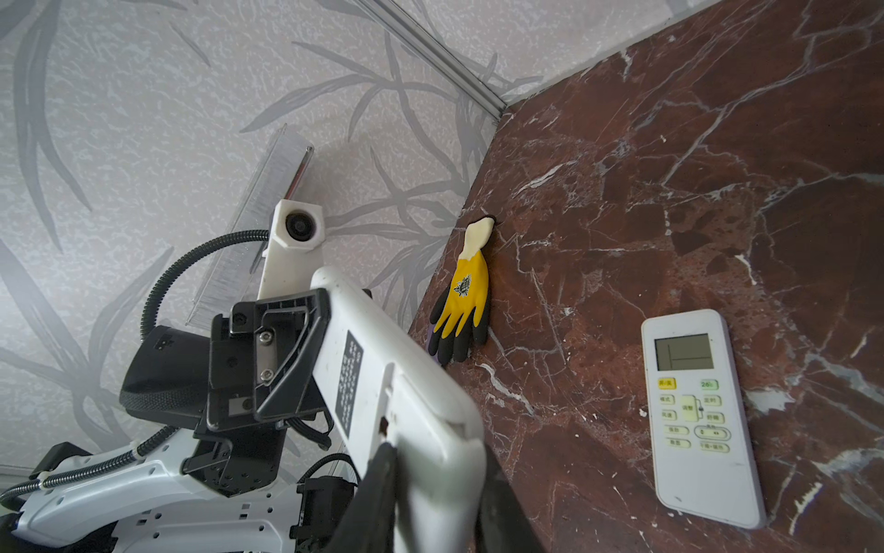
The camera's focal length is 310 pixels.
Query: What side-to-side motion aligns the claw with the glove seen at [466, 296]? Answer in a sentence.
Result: To line the gripper up with the glove seen at [466, 296], it needs to move 63 mm right.
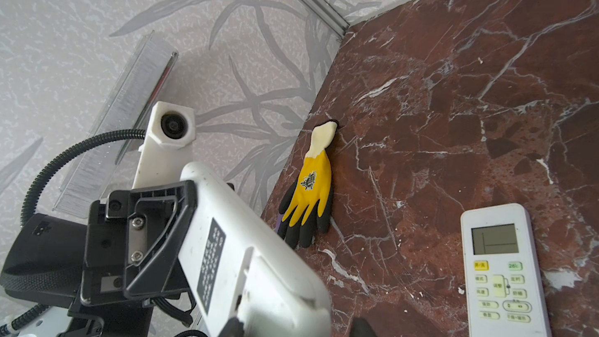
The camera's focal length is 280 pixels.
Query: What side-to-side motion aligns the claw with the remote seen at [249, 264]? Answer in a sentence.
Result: To line the gripper up with the remote seen at [249, 264], it needs to move 14 mm left.
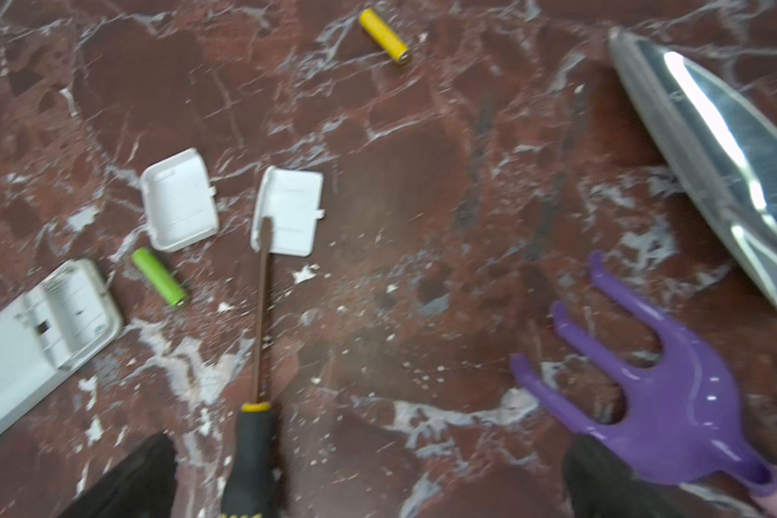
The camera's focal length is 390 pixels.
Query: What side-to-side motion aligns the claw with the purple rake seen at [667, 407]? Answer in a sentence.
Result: To line the gripper up with the purple rake seen at [667, 407], it needs to move 140 mm right.
